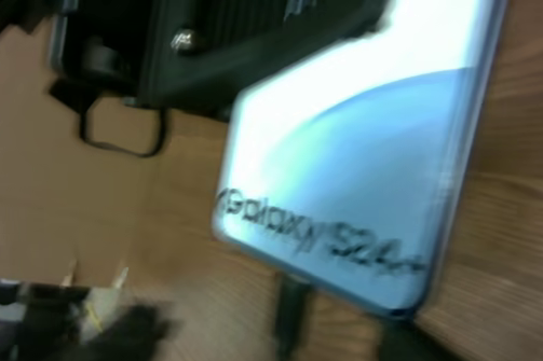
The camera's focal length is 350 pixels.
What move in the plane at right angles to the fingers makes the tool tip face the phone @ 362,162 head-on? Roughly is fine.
Right: 22 mm; up: 42 mm
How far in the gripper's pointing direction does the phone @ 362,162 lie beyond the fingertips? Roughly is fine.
9 mm
